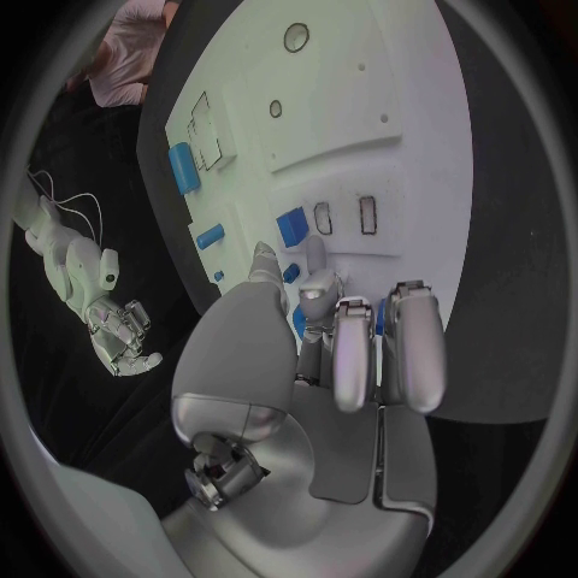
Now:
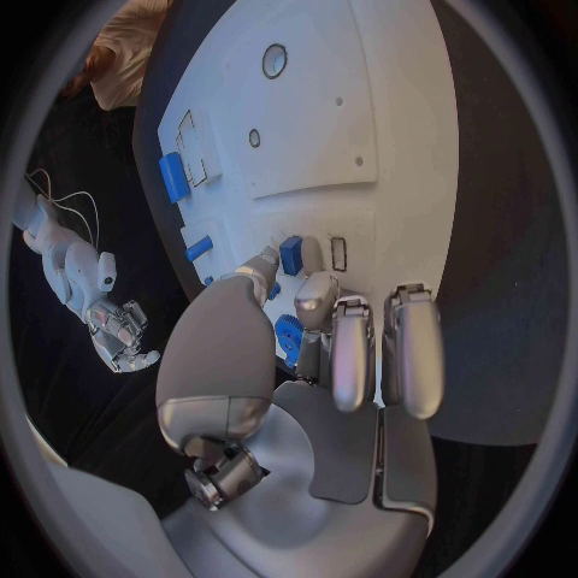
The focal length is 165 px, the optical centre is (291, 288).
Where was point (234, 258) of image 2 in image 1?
[247, 246]
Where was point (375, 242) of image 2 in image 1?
[403, 199]
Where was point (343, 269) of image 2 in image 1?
[373, 231]
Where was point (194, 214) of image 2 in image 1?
[204, 204]
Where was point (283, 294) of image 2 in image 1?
[302, 276]
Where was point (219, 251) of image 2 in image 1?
[232, 239]
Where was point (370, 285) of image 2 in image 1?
[400, 248]
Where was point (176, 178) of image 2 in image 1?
[186, 167]
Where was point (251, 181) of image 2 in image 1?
[270, 153]
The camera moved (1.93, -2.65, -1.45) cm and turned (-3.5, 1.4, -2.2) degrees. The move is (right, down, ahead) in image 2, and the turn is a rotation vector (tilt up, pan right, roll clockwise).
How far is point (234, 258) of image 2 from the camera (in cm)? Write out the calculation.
Same point in image 1: (247, 246)
Lens distortion: too large to triangulate
Depth by eye ≈ 22.4 cm
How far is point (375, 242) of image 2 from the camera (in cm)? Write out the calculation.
Same point in image 1: (403, 199)
Lens distortion: too large to triangulate
Depth by eye ≈ 10.7 cm
